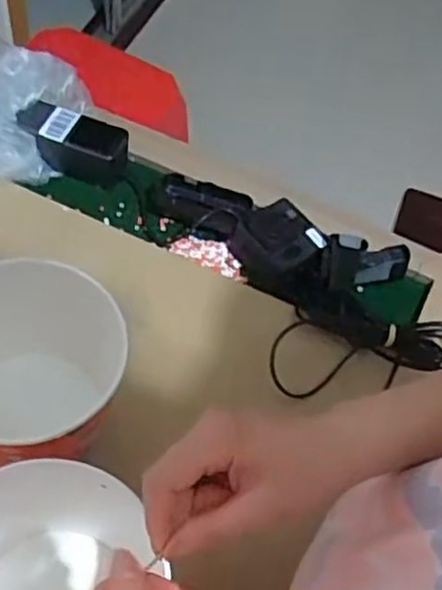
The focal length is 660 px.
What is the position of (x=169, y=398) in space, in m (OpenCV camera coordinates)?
(-0.055, 0.108, 0.669)

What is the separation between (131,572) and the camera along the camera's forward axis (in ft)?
1.02

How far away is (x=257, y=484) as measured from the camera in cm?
33.1

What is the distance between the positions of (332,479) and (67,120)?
57.0 centimetres

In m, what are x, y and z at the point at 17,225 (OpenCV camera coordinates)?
(-0.229, -0.076, 0.731)

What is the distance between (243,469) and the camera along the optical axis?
0.33 meters

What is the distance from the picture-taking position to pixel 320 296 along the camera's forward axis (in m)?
0.70

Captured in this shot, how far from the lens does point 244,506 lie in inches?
13.00

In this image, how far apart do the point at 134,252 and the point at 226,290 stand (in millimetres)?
111

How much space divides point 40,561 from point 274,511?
0.867 ft

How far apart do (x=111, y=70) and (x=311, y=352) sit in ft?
2.22

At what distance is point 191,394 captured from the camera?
675 mm

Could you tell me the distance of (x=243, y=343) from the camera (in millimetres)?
703

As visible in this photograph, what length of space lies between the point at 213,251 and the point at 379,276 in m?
0.18

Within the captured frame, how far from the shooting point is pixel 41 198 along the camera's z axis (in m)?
0.76

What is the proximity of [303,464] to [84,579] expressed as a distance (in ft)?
0.92

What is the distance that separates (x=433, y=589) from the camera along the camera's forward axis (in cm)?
30.5

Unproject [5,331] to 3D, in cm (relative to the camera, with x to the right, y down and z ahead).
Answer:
(-19.6, 3.4, 58.0)
